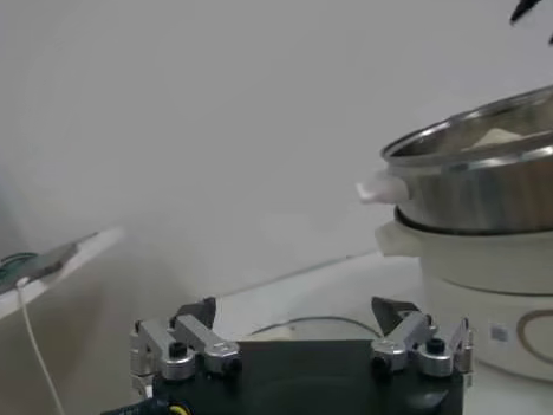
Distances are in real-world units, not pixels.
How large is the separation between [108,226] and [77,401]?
44.7 centimetres

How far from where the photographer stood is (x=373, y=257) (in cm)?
73.2

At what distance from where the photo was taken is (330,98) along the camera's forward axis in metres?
0.714

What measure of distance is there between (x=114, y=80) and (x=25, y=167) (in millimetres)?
264

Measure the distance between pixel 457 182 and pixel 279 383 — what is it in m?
0.241

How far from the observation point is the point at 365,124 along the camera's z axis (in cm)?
71.8

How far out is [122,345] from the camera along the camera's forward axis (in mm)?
854

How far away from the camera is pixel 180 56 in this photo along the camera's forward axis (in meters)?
0.718

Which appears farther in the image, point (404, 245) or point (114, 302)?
point (114, 302)

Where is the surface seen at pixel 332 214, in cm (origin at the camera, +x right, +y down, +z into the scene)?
(10.8, 1.4, 75.8)

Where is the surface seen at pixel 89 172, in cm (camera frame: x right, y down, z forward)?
(-37.7, -7.1, 77.7)

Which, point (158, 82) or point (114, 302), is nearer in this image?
point (158, 82)

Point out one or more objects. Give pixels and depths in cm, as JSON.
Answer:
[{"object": "steamer", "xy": [519, 182], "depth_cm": 28.4}]

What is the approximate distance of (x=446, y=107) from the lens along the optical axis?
69.5 centimetres

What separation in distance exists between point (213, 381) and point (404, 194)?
28.5 centimetres

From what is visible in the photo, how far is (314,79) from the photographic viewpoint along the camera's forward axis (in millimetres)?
709

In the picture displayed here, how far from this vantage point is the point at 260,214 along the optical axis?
769mm

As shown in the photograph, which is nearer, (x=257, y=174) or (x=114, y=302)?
(x=257, y=174)
